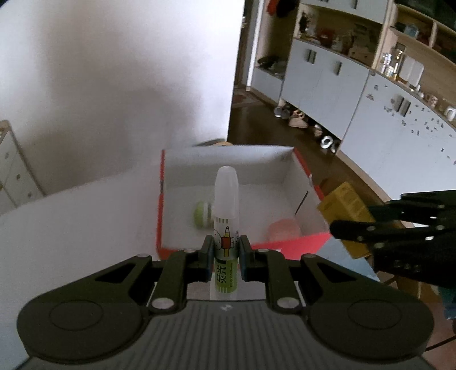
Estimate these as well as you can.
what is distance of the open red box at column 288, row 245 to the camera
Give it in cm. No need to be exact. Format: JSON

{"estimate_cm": 29}

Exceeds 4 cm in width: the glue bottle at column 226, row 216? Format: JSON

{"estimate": false}

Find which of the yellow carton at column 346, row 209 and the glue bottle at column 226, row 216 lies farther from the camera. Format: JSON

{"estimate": "yellow carton"}

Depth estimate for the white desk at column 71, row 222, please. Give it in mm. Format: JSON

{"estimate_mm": 358}

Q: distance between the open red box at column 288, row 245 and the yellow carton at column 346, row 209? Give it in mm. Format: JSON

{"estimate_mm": 148}

